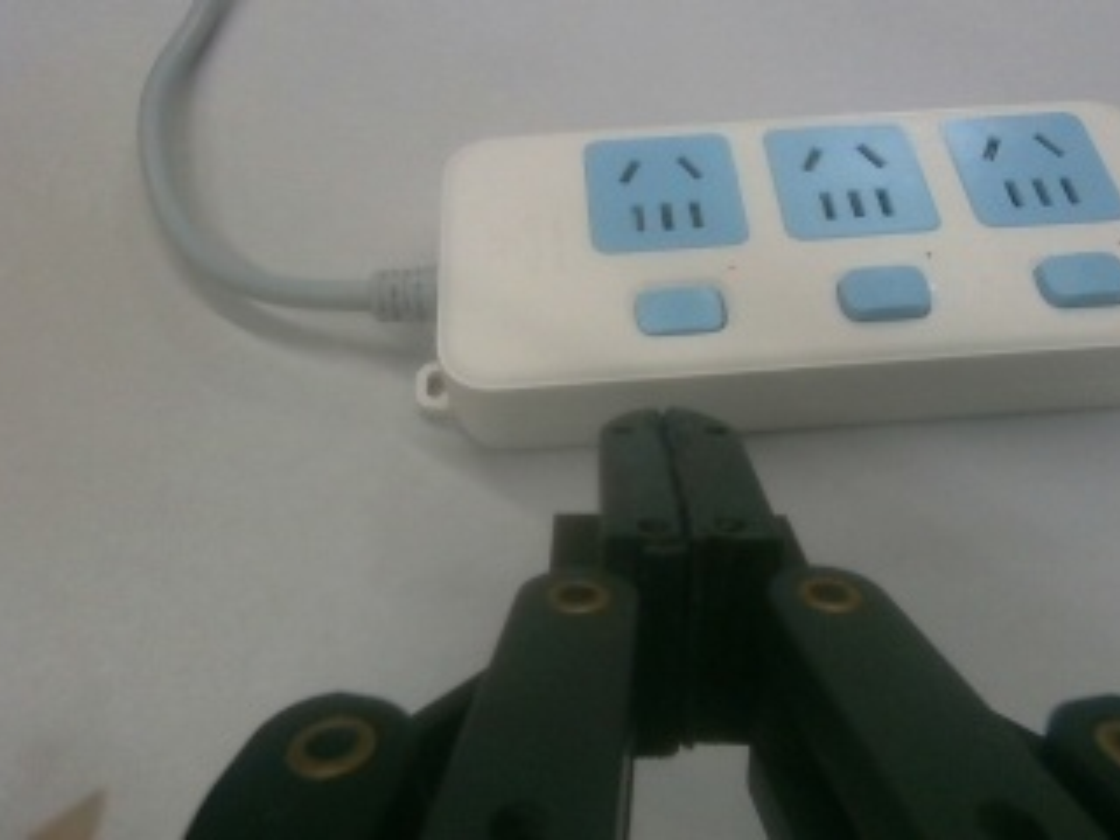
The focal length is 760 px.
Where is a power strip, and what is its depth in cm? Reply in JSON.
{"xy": [936, 264], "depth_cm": 15.9}
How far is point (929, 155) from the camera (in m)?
0.174
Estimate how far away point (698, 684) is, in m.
0.081
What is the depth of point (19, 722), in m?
0.150
